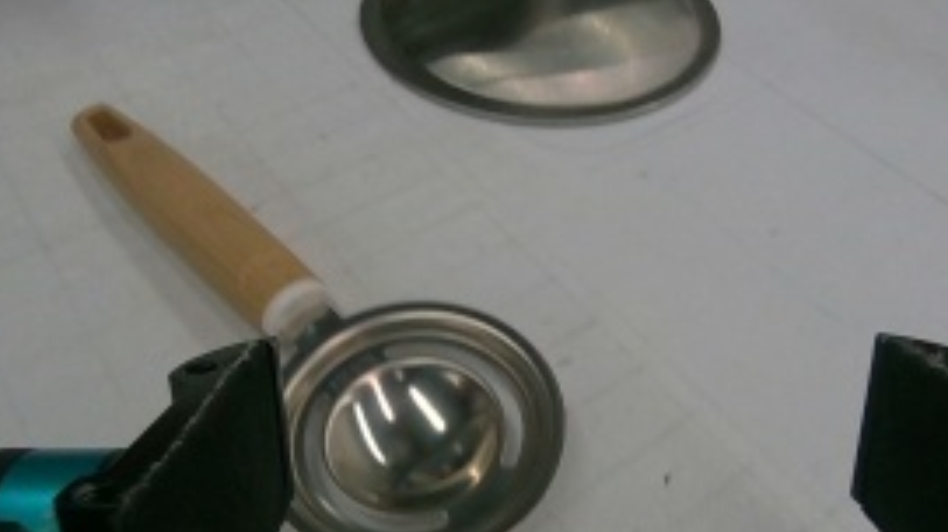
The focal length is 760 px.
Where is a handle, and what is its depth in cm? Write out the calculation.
Location: (232, 253)
Edges: (170, 244), (222, 192)
Span in the image = sqrt((222 - 170)^2 + (244 - 192)^2) = 74 px
True span ≈ 2.1 cm
Distance = focal length * true span / span in the image = 760 * 2.1 / 74 = 21.6 cm
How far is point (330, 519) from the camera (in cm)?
17.1
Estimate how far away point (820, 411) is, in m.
0.203
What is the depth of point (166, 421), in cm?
7.8
